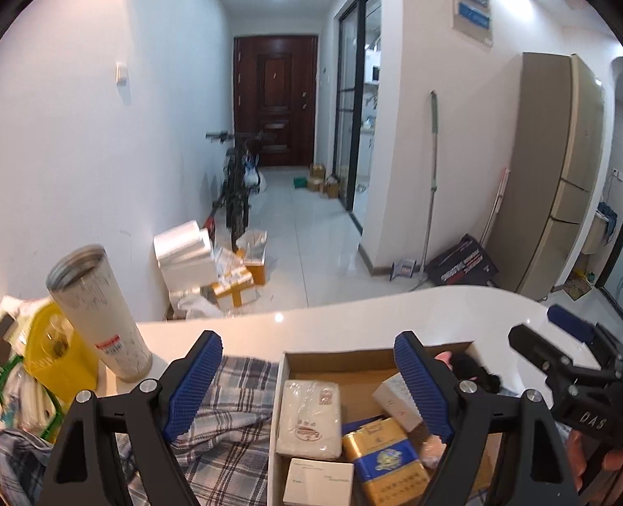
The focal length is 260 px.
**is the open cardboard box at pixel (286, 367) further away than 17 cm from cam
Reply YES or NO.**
YES

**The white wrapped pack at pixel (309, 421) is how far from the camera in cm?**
19.2

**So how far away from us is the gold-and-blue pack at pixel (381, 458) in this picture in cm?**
15.9

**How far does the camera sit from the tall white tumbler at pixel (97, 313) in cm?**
18.4

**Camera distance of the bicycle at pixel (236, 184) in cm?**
218.0

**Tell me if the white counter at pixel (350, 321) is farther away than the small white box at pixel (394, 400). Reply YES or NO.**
YES

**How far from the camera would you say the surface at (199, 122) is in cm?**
181.0

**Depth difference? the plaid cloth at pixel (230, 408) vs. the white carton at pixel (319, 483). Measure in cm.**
9.7

